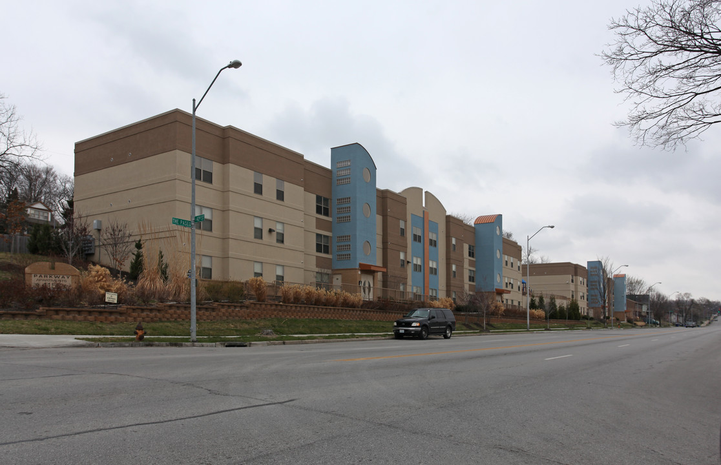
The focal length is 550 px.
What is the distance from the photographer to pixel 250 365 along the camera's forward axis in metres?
12.9

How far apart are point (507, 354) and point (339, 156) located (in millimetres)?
28558

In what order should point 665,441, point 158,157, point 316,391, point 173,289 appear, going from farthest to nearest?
point 158,157, point 173,289, point 316,391, point 665,441

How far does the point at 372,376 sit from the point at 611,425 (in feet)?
16.5

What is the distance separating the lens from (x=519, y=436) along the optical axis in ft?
22.5

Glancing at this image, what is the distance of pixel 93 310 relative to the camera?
21.8 m

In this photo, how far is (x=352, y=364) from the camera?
538 inches

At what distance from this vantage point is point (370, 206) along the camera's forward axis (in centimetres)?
4522

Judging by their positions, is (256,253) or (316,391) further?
(256,253)

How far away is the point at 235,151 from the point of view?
35750mm

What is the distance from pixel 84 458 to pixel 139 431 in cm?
103

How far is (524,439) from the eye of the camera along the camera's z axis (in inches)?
265

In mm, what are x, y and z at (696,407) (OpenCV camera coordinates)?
(6026, 3138, 9906)

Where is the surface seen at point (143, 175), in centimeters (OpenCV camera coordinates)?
(-1336, -347, 3391)

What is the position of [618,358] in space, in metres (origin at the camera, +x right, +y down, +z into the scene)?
(9.06, 4.41, 19.38)

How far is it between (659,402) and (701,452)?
3851mm

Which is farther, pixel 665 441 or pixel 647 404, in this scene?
pixel 647 404

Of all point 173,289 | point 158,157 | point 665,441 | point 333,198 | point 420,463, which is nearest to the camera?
point 420,463

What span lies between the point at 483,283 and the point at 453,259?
24.1 feet

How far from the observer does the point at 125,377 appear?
1016cm

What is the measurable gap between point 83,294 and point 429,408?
1917cm

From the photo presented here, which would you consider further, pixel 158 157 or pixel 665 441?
pixel 158 157

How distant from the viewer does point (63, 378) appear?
9.79 m
